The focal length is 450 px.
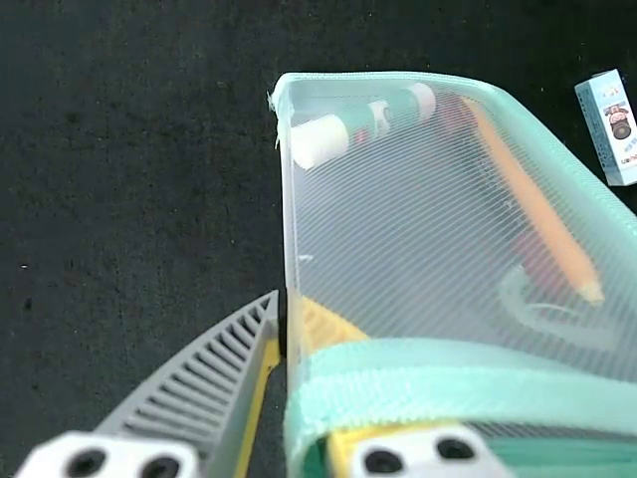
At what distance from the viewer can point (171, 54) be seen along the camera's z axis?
26.9 cm

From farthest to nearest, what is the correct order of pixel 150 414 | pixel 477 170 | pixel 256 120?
1. pixel 256 120
2. pixel 477 170
3. pixel 150 414

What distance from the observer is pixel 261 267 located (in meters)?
0.278

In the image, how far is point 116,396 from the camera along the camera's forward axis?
293 mm

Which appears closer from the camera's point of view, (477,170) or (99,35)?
(477,170)

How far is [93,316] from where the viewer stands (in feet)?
0.946

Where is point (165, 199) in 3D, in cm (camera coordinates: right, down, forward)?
(-8.7, -2.1, 27.8)

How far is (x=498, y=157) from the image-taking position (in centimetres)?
23.2

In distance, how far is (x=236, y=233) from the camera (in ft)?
0.908

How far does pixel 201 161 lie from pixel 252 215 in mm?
45

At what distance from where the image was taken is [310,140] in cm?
24.8

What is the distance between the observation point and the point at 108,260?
0.284 m

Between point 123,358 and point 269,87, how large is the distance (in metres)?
0.192

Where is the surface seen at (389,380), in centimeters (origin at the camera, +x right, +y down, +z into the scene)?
(1.6, 2.9, 8.8)

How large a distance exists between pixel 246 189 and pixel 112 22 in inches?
4.96

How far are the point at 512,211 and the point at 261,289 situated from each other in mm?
148

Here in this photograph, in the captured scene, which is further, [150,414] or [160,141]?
[160,141]
